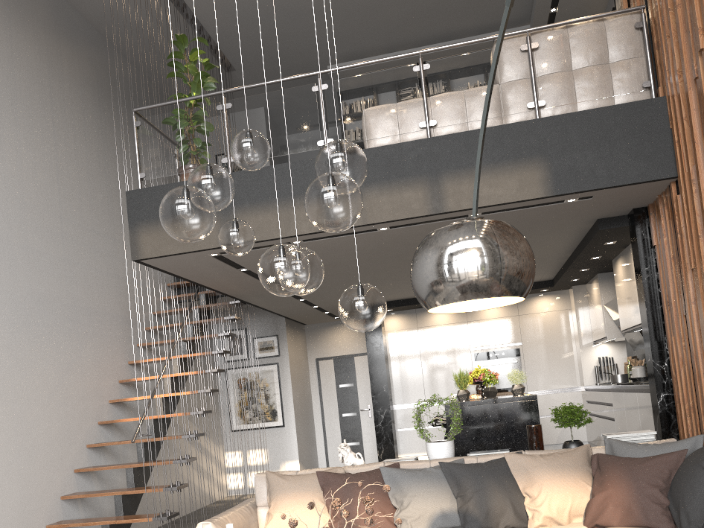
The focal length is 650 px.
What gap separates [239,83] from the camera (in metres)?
9.85

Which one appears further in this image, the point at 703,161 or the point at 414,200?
the point at 414,200

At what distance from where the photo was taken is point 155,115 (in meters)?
5.85

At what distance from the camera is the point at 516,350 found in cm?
942

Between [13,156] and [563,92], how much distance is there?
482 cm

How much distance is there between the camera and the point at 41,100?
6.79 metres

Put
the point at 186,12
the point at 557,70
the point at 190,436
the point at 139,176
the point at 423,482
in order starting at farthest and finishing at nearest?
1. the point at 186,12
2. the point at 190,436
3. the point at 139,176
4. the point at 557,70
5. the point at 423,482

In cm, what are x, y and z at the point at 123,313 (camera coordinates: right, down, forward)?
(-267, 58, 757)

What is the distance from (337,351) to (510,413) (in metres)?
5.05

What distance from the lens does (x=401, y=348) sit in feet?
31.9

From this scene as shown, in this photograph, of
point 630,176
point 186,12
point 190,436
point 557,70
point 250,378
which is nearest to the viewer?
point 630,176

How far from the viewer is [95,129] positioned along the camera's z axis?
7.75m

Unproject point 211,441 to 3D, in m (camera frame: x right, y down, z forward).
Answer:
(-2.09, 2.63, 9.39)

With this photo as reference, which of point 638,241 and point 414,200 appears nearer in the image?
point 414,200

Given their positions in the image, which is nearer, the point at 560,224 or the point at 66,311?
the point at 560,224

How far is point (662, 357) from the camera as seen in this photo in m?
5.39

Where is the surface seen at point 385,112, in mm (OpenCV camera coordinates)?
(264, -1195, 5474)

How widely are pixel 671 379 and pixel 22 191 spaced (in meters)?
5.99

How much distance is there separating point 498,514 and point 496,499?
0.10m

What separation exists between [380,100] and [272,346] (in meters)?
5.35

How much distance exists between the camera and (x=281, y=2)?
813 centimetres

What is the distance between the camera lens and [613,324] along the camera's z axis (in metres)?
8.16

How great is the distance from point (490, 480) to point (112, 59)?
705 centimetres
